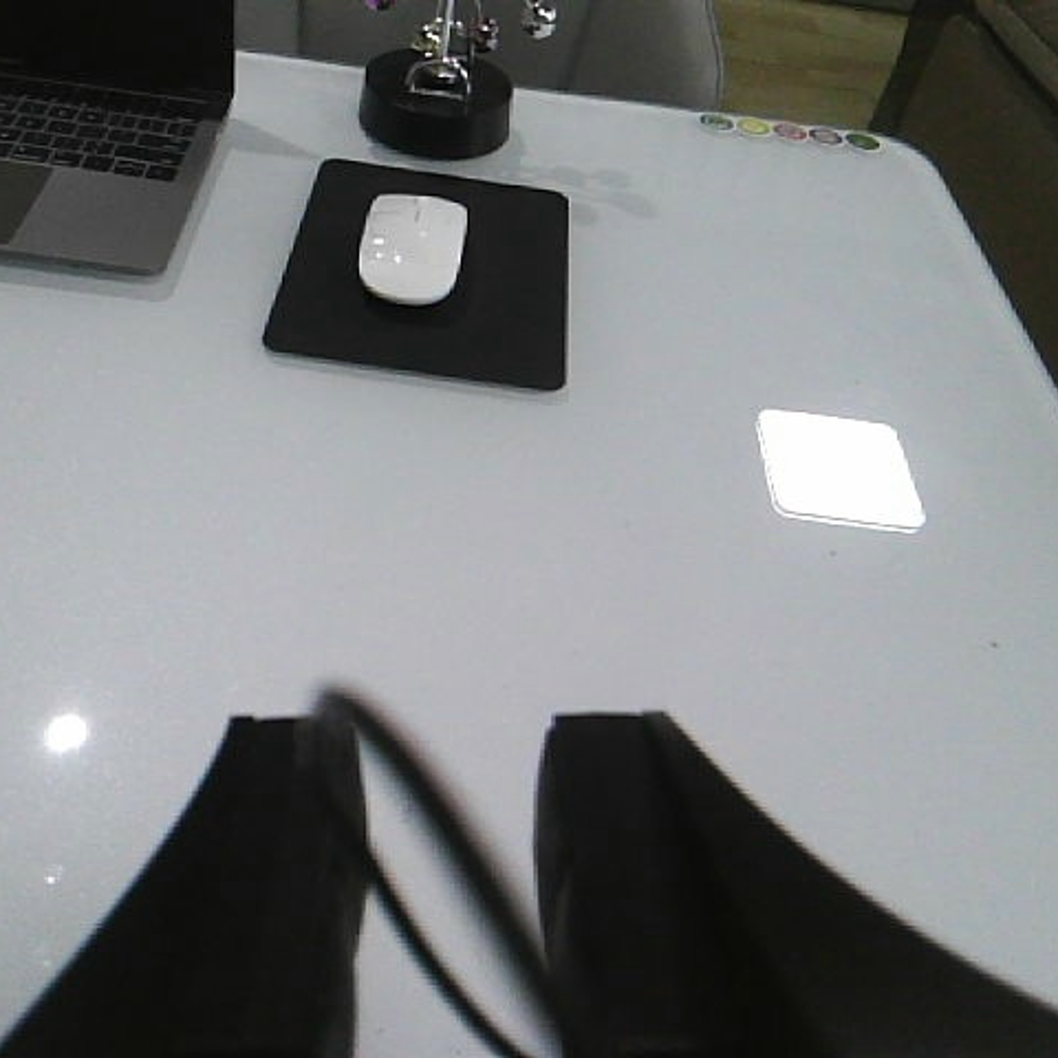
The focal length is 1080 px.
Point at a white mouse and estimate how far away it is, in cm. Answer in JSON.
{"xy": [415, 232], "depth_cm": 62.5}
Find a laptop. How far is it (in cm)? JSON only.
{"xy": [42, 131], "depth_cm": 68.2}
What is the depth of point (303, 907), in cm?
8.2
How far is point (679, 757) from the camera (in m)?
0.100
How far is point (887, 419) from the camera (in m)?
0.590
